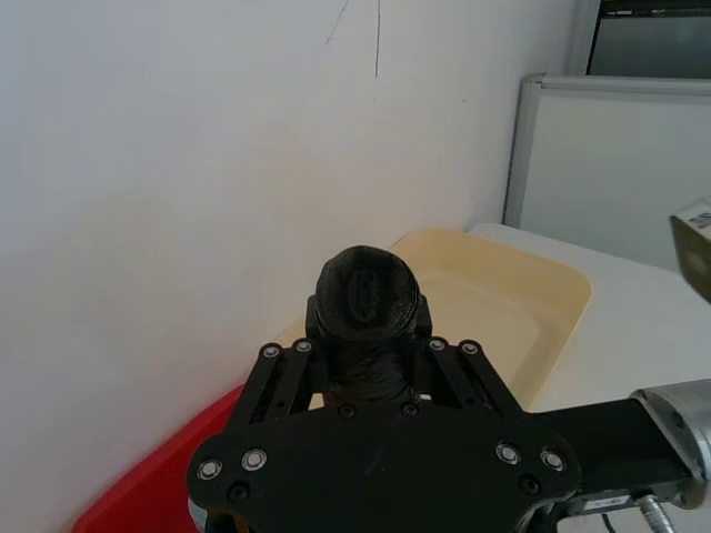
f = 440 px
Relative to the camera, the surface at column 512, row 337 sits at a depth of 532 mm.
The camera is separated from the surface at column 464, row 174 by 735 mm.
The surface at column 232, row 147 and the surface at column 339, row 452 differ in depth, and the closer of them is the surface at column 339, row 452.
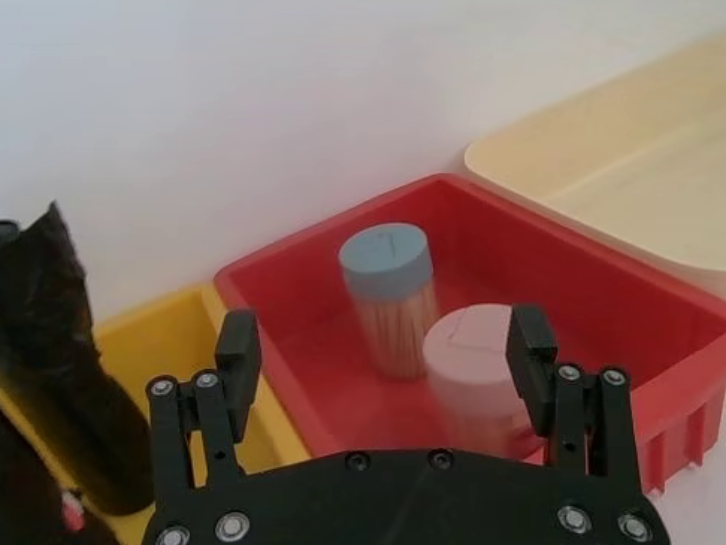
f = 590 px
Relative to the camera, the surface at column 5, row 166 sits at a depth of 316 mm.
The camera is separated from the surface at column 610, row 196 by 453 mm.
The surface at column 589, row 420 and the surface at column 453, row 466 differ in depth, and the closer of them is the surface at column 453, row 466.
